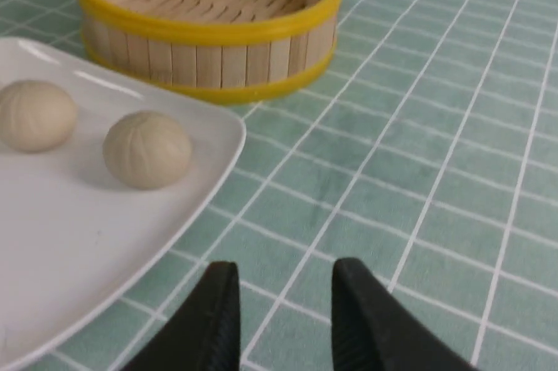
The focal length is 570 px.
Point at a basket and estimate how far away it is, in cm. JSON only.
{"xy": [209, 2], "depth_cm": 52.5}
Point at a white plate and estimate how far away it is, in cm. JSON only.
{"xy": [2, 238], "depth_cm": 31.3}
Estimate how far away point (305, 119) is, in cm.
42.8
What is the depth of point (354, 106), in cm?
44.7
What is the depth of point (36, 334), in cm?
26.9
